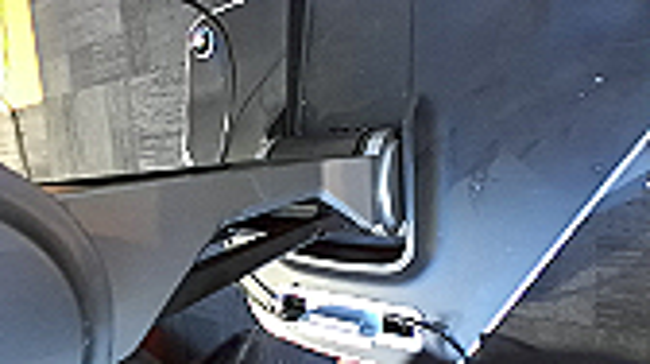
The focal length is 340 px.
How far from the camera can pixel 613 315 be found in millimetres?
596

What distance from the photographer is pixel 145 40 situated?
1074 mm

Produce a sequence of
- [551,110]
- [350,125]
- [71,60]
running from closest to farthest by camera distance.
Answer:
[551,110], [350,125], [71,60]

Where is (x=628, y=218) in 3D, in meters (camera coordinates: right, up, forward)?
(0.529, -0.057, 0.568)

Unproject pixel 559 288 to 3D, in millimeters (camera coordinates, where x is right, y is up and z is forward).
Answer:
(456, -194, 631)

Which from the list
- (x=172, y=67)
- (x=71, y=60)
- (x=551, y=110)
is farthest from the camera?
(x=71, y=60)

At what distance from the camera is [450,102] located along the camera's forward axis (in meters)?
0.41

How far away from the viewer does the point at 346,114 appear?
502 mm

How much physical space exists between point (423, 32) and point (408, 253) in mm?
275

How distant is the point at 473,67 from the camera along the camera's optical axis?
394 millimetres

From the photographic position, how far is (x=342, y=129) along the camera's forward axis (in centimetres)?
50.3

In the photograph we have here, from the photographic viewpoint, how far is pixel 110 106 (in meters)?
1.22

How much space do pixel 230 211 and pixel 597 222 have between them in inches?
26.08

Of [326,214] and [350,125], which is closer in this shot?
[326,214]

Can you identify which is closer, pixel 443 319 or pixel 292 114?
pixel 443 319

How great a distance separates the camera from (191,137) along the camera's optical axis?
63.1 centimetres

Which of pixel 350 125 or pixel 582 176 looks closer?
pixel 582 176

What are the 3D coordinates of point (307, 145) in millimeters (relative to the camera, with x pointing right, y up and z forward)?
(-10, 49, 417)

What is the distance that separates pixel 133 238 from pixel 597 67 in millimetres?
435

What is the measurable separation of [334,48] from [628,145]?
38.0cm

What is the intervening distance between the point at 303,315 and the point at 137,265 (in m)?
0.39

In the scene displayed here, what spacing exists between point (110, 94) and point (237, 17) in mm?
874

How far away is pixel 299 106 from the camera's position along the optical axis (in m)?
0.54
